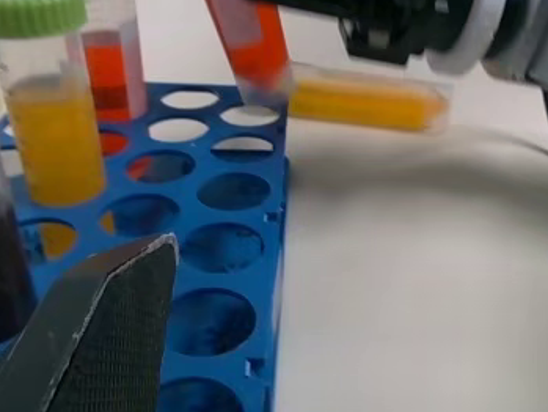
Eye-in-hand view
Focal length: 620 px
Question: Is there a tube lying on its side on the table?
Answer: Yes, a tube of orange-yellow liquid is lying on its side behind the rack.

Question: distance camera the yellow-filled tube at (368, 101)
Answer in m. Just the number.
Answer: 0.383

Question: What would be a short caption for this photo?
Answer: Robot handling tubes of coloured liquid at a rack

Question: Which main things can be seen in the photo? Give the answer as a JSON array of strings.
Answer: ["blue rack with round holes", "tubes of orange-yellow liquid", "tubes of red liquid", "green cap", "dark textured gripper finger", "black and white robot arm or gripper", "white table surface"]

